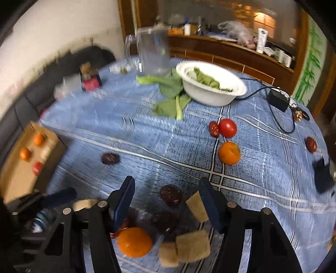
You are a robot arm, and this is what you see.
(1) I'd like the distance from the camera to the orange located at x=134, y=242.
Solution: 0.094 m.
(2) I want to know how far the dark date located at x=170, y=195 is from the camera.
Solution: 0.136 m.
(3) Which would the camera see as farther away: the spot at x=97, y=111 or the spot at x=187, y=124?
Solution: The spot at x=97, y=111.
(4) the depth at the spot at x=112, y=42?
Solution: 1.024 m.
(5) need distance the orange located at x=134, y=242 to the spot at x=126, y=111
Solution: 0.223 m.
(6) How far from the camera would you say the spot at x=173, y=246 is?
Solution: 0.096 m.
